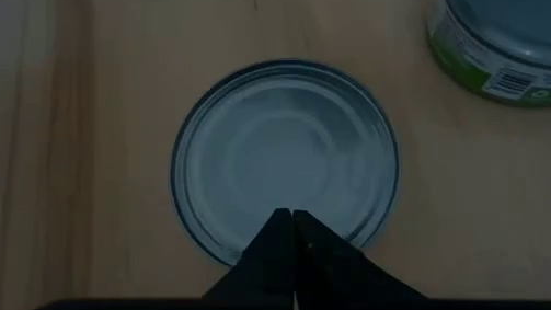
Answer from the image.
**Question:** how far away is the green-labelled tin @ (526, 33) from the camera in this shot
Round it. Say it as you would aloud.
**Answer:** fourteen centimetres

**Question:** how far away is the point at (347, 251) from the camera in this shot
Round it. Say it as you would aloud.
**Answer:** eight centimetres

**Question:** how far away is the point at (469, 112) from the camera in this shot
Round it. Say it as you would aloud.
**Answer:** sixteen centimetres

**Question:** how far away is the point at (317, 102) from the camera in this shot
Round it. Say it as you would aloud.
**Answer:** fourteen centimetres

